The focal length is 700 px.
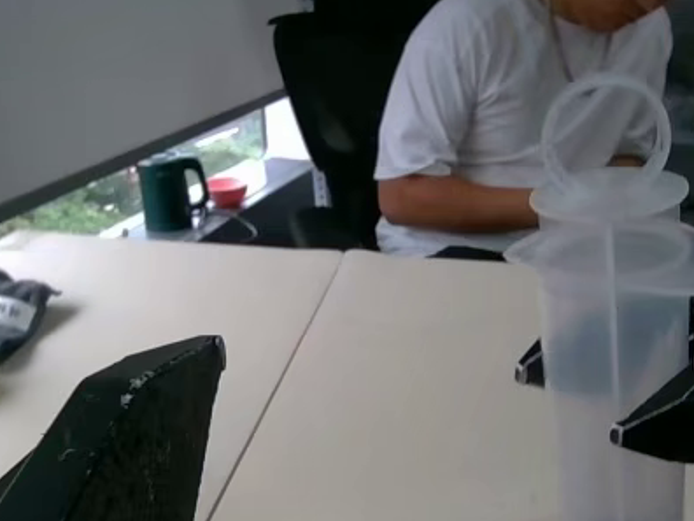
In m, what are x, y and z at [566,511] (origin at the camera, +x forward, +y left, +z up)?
(0.207, -0.069, -0.079)

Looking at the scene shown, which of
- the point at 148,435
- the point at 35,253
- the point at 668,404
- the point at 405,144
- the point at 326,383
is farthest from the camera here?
the point at 405,144

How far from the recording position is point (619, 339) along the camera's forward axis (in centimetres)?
17.3

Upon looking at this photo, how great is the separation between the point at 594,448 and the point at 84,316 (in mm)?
500

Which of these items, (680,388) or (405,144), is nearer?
(680,388)

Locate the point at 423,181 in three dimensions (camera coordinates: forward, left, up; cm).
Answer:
(101.5, -11.2, 11.4)

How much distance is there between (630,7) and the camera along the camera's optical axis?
92.0 cm

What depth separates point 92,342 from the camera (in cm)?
55.7

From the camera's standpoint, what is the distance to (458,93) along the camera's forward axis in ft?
3.212

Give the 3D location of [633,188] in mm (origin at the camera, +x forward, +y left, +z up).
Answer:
(173, -73, 18)

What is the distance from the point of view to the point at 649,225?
167 millimetres

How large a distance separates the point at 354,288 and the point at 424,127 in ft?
1.392

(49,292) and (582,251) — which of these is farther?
(49,292)

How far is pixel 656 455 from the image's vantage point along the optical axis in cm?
17.6

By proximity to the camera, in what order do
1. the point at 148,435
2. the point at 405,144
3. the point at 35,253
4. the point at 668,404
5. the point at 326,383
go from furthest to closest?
1. the point at 405,144
2. the point at 35,253
3. the point at 326,383
4. the point at 668,404
5. the point at 148,435

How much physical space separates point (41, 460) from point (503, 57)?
98.3 cm

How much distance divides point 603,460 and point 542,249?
6.4cm

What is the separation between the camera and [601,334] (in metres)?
0.174

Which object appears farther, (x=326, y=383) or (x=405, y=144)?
(x=405, y=144)

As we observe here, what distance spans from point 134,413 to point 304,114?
123.7 centimetres

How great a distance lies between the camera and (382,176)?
1040 mm

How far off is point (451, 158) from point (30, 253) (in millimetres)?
569

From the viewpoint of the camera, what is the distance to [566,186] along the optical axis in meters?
0.181
